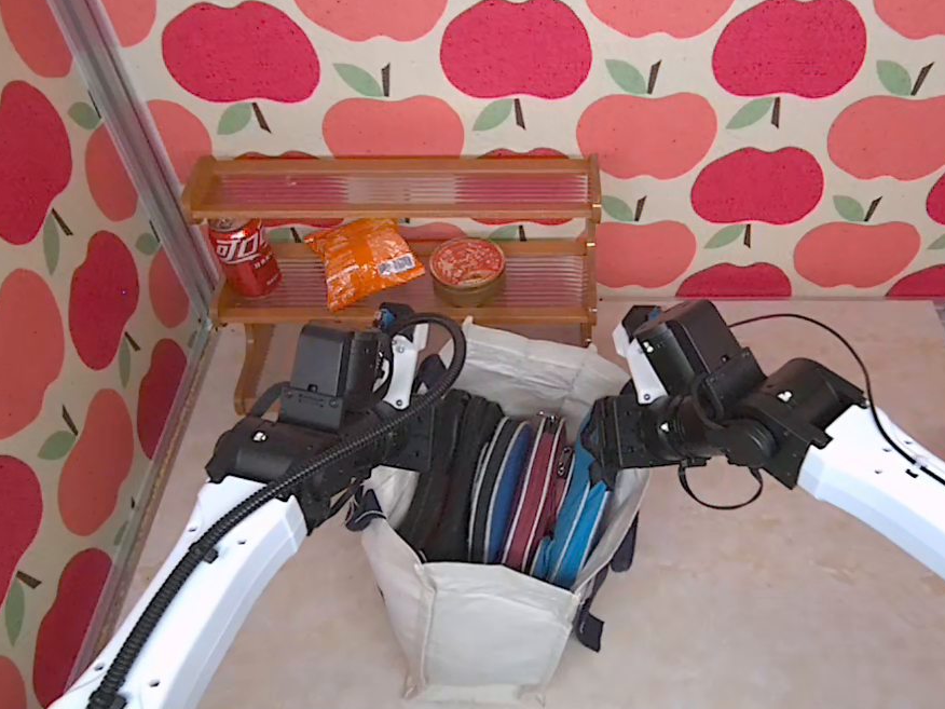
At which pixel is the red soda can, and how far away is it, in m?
(244, 255), 0.963 m
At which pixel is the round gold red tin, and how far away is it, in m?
(463, 271), 1.005 m
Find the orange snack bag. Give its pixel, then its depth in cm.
(363, 258), 101.2 cm
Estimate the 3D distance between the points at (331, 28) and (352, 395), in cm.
55.8
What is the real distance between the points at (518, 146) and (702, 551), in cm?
58.6
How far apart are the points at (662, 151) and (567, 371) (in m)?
0.400
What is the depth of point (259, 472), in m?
0.527
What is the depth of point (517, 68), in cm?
98.8
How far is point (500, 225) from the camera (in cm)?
117.1
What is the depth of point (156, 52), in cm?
96.6
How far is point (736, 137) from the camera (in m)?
1.066
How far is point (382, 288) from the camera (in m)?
1.022
